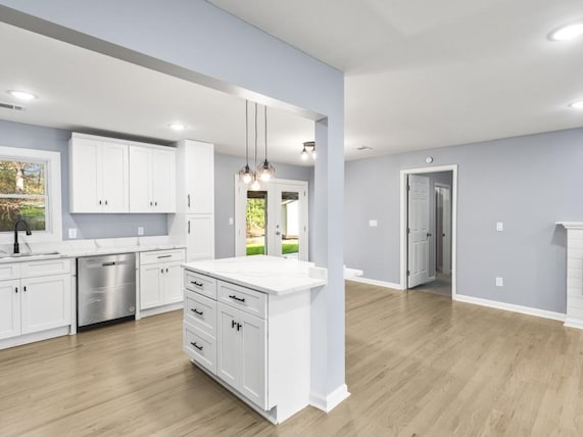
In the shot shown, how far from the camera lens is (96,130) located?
4167 millimetres

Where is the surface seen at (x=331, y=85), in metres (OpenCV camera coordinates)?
(0.29, -0.96, 2.33)

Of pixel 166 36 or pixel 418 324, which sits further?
pixel 418 324

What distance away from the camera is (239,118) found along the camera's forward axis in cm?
362

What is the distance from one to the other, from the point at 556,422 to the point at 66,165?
5436 mm

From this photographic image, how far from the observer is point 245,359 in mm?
2294

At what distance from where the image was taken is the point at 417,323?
13.2ft

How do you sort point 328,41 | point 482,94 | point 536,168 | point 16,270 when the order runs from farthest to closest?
point 536,168, point 16,270, point 482,94, point 328,41

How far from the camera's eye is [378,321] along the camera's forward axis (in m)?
4.11

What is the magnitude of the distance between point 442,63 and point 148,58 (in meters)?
1.92

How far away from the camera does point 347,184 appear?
6547mm

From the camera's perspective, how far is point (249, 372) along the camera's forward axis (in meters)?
2.26

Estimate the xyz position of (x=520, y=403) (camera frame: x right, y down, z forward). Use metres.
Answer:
(1.68, 1.36, 2.33)

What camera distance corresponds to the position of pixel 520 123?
12.3ft

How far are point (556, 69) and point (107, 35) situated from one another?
2912 millimetres

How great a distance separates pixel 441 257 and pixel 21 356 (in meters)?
7.47

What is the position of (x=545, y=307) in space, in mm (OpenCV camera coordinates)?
(3378, 1186, 4193)

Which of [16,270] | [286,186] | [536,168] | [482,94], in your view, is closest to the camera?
[482,94]

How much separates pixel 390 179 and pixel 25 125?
5.30m

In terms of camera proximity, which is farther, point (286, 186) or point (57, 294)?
point (286, 186)

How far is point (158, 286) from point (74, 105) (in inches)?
94.0

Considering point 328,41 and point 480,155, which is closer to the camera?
point 328,41

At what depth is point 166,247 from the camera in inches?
178
